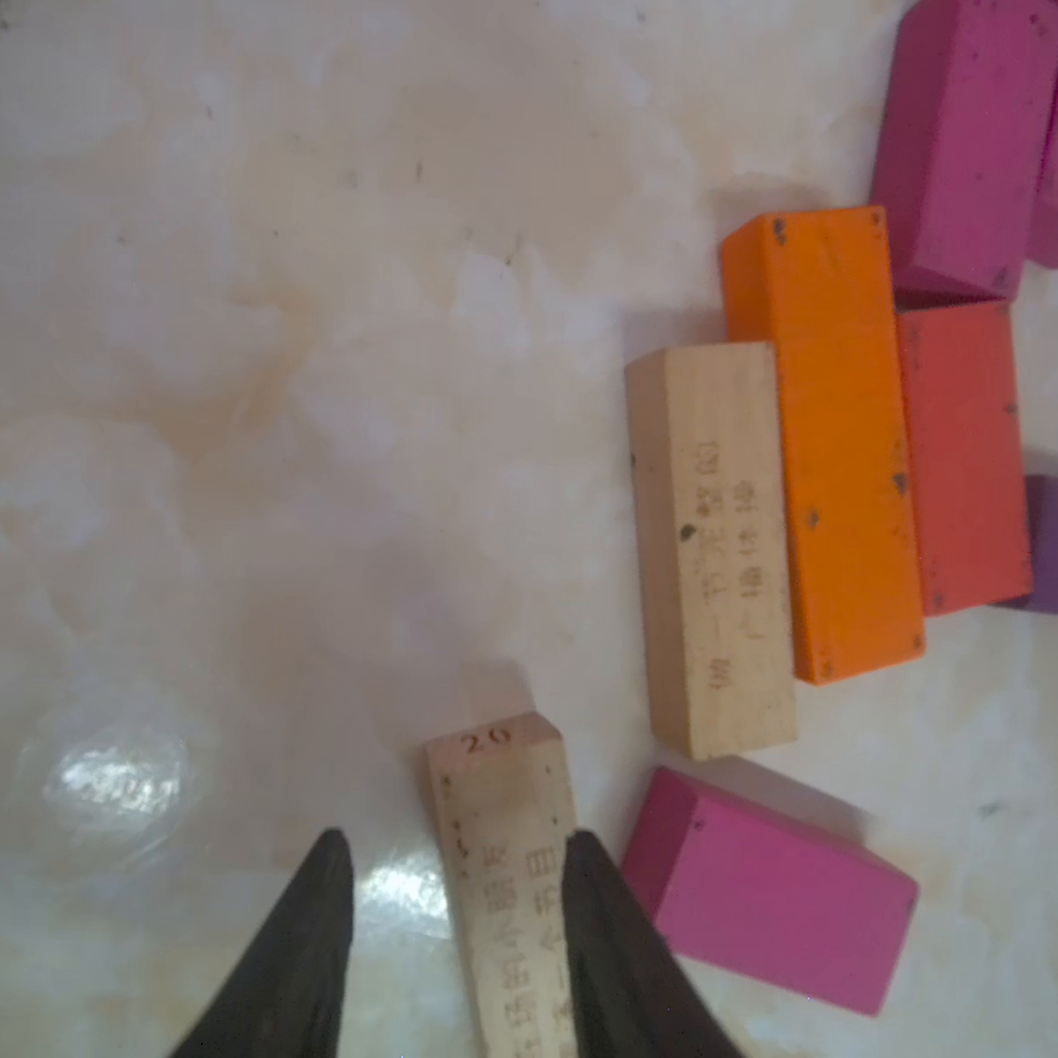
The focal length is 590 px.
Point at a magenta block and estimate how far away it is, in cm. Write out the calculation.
Position in the image: (764, 899)
Edge pixels: (627, 844), (903, 944)
Apparent span = sqrt((903 - 627)^2 + (944 - 844)^2) = 294 px
Physical span ≈ 6.3 cm
Distance from the camera = focal length * physical span / apparent span = 590 * 6.3 / 294 = 12.6 cm
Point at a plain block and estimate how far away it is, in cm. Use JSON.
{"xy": [494, 779], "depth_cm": 10.6}
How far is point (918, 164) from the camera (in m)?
0.124
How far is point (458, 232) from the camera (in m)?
0.117
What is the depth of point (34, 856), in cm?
10.5
